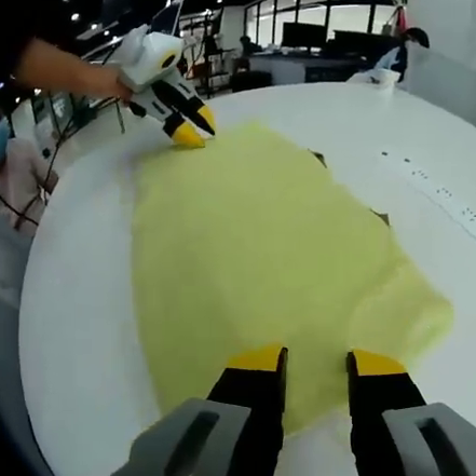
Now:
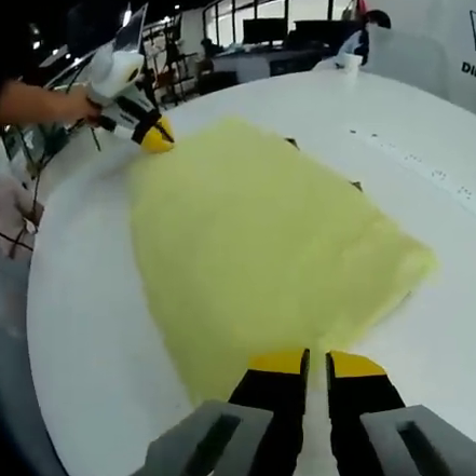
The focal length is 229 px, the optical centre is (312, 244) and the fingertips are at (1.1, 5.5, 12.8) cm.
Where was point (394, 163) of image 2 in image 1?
[424, 196]
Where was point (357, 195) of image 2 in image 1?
[383, 230]
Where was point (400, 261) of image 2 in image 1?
[419, 316]
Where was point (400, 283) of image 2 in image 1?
[413, 343]
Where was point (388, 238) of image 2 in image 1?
[410, 286]
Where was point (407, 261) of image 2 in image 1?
[425, 318]
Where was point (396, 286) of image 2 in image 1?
[409, 345]
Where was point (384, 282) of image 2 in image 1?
[400, 336]
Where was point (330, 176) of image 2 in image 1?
[356, 203]
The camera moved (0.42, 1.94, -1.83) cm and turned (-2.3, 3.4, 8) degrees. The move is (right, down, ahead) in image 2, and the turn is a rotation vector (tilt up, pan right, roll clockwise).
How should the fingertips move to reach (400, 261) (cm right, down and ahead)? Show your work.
Match in image 1: (419, 316)
Lens distortion: too large to triangulate
Estimated depth ≈ 16.6 cm
Right of the camera ≈ 6.8 cm
Down from the camera ≈ 1.3 cm
Offset = (right, down, depth) - fingertips = (6.8, 1.3, 16.6) - (1.1, 5.5, 12.8) = (5.7, -4.2, 3.8) cm
Is that point where the fingertips would close? no
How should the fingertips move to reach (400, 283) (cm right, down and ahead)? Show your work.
Match in image 1: (413, 343)
Lens distortion: too large to triangulate
Estimated depth ≈ 15.4 cm
Right of the camera ≈ 6.4 cm
Down from the camera ≈ 2.8 cm
Offset = (right, down, depth) - fingertips = (6.4, 2.8, 15.4) - (1.1, 5.5, 12.8) = (5.3, -2.7, 2.6) cm
Is that point where the fingertips would close? no
